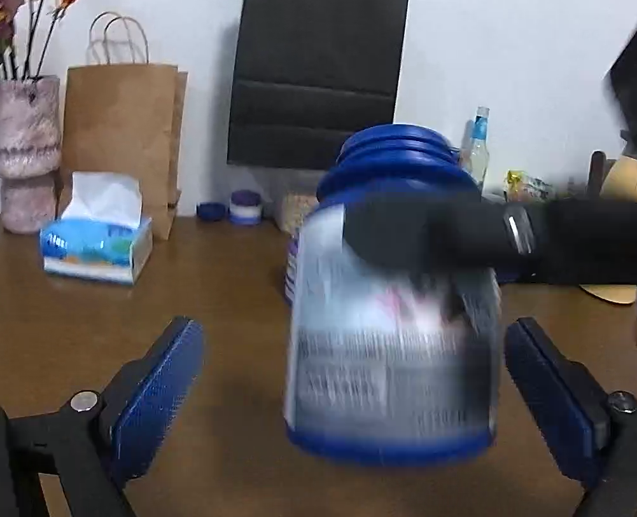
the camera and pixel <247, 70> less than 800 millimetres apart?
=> yep
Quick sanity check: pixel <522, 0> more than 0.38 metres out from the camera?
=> yep
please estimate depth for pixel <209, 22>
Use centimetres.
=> 54.3 centimetres
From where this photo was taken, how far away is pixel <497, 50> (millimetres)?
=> 721 millimetres
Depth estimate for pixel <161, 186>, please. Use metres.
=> 0.550 metres
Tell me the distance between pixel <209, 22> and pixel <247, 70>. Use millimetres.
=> 150 millimetres
